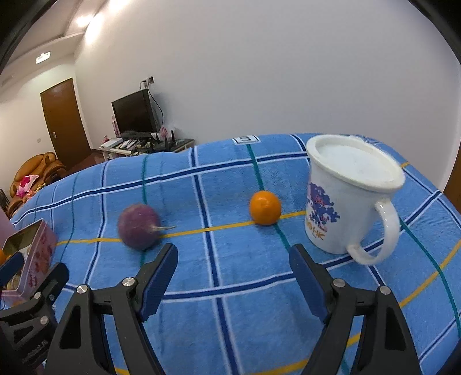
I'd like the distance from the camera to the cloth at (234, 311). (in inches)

roughly 4.9 in

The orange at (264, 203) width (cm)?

roughly 3.6 cm

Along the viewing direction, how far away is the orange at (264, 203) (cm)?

roughly 19.0 cm

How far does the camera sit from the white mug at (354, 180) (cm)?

roughly 10.0 cm

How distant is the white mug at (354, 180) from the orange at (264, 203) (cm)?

roughly 10.3 cm

